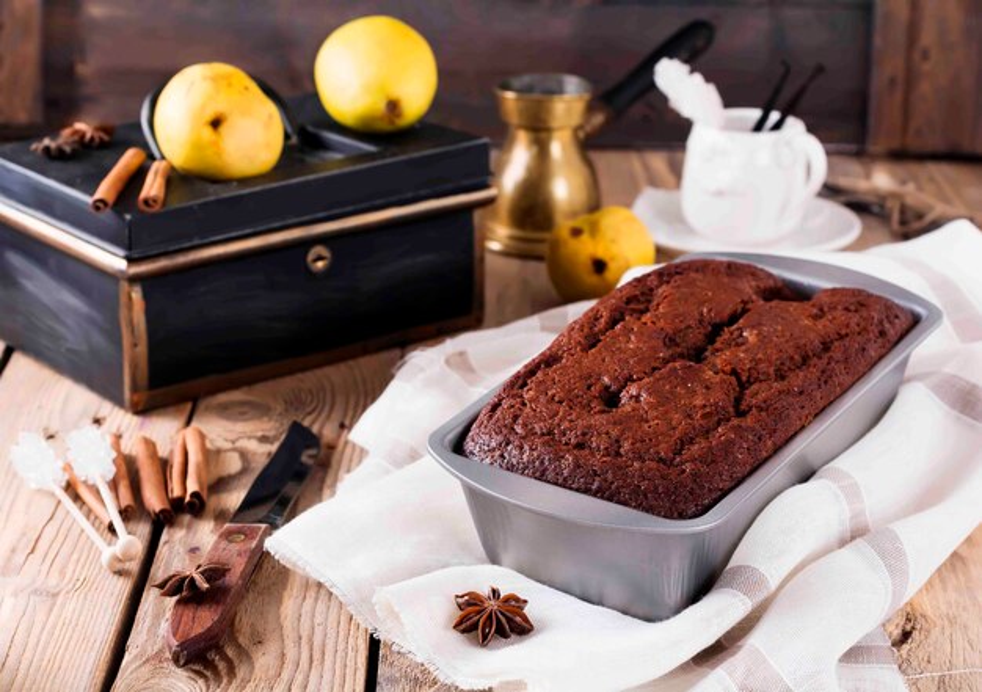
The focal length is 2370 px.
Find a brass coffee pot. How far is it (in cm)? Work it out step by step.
Pixel: (559, 143)
Edges: (487, 244), (697, 21)
Apparent size = sqrt((697 - 487)^2 + (244 - 21)^2) = 306 px
Actual size ≈ 18.2 cm
Distance from the camera = focal length * actual size / apparent size = 2370 * 18.2 / 306 = 141.0 cm
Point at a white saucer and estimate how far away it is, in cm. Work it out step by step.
Pixel: (687, 240)
Edges: (637, 217), (860, 231)
Apparent size = sqrt((860 - 637)^2 + (231 - 217)^2) = 223 px
Actual size ≈ 13.4 cm
Distance from the camera = focal length * actual size / apparent size = 2370 * 13.4 / 223 = 142.4 cm
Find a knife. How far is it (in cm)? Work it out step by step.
Pixel: (242, 546)
Edges: (176, 662), (308, 430)
Apparent size = sqrt((308 - 176)^2 + (662 - 430)^2) = 267 px
Actual size ≈ 11.6 cm
Distance from the camera = focal length * actual size / apparent size = 2370 * 11.6 / 267 = 103.0 cm
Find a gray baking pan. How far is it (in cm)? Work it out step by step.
Pixel: (645, 540)
Edges: (499, 564), (937, 324)
Apparent size = sqrt((937 - 499)^2 + (564 - 324)^2) = 499 px
Actual size ≈ 20.3 cm
Distance from the camera = focal length * actual size / apparent size = 2370 * 20.3 / 499 = 96.4 cm
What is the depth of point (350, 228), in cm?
122.1
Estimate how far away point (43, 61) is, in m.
1.694
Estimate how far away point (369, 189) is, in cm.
122.5
